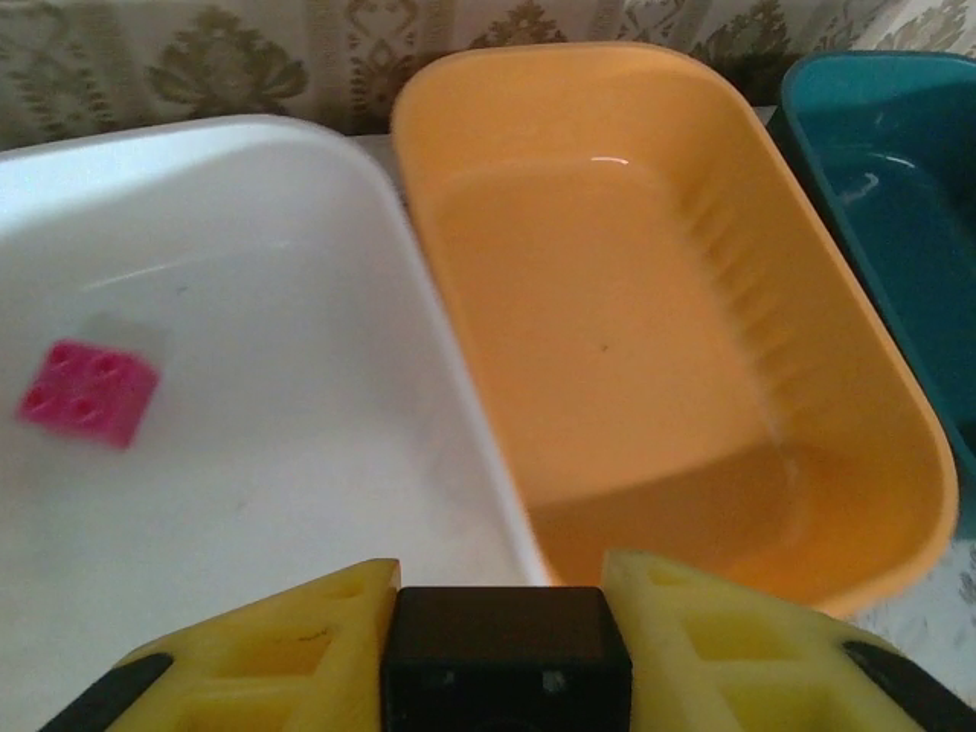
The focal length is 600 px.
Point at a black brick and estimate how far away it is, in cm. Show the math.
Position in the image: (507, 670)
Opposite edges: (383, 659), (630, 659)
Span in the image = 630 - 383 = 247 px
True span ≈ 3.0 cm
Distance from the camera = focal length * true span / span in the image = 600 * 3.0 / 247 = 7.3 cm
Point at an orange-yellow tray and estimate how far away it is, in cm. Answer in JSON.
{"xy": [658, 366], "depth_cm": 27.4}
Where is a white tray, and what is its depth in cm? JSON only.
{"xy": [273, 290], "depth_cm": 25.4}
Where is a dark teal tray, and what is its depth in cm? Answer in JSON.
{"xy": [900, 199], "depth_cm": 35.3}
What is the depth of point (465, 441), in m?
0.179
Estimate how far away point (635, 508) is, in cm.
24.4
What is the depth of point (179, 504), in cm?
21.5
